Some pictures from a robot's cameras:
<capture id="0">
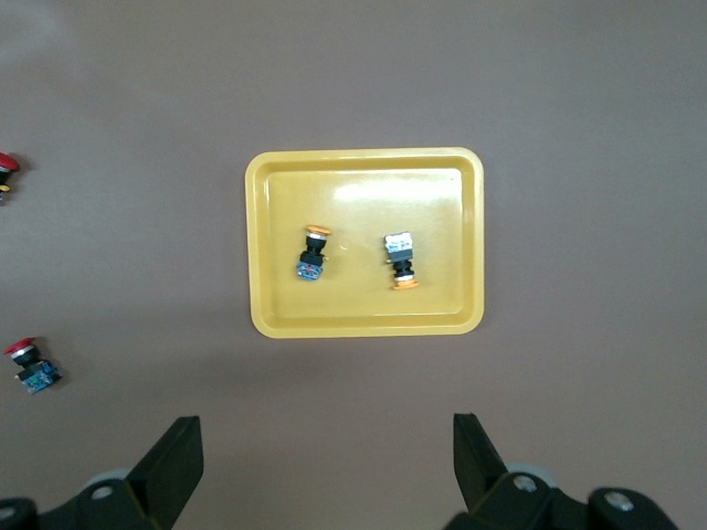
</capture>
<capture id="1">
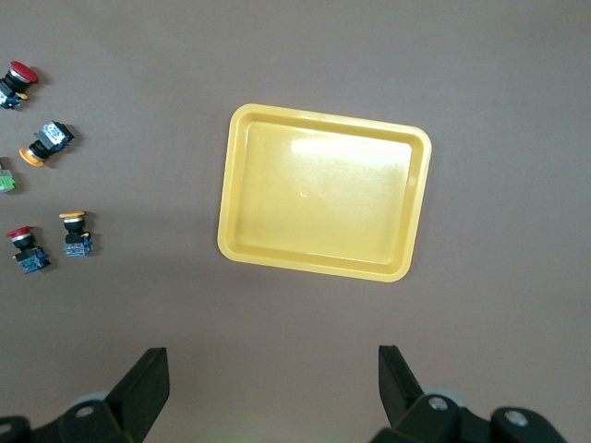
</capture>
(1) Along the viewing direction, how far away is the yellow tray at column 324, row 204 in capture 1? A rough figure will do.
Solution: About 625 mm
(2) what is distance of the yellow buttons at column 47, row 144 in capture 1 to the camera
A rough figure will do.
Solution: About 593 mm
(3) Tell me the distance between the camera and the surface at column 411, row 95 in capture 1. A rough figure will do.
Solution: About 595 mm
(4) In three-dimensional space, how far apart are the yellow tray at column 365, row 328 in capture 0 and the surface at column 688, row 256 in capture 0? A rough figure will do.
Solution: About 488 mm
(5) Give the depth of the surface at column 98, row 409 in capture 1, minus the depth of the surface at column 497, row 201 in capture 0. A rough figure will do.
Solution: -516 mm
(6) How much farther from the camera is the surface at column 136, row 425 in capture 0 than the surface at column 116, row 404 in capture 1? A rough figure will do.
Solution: 544 mm
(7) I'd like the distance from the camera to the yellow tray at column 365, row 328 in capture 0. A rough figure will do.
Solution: About 615 mm
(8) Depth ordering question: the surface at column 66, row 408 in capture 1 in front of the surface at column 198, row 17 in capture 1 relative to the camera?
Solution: No
